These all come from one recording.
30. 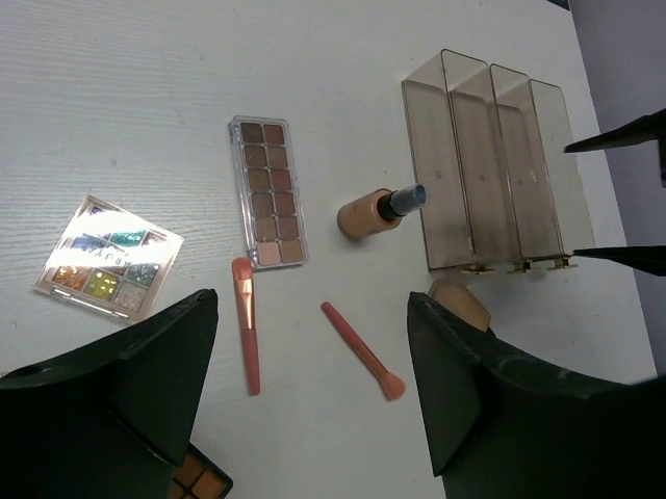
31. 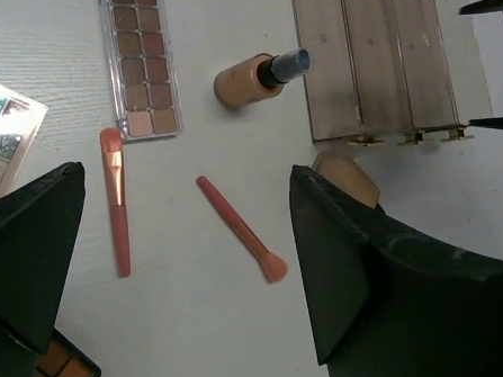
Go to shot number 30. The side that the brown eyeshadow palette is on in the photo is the left.
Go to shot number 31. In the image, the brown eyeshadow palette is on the left.
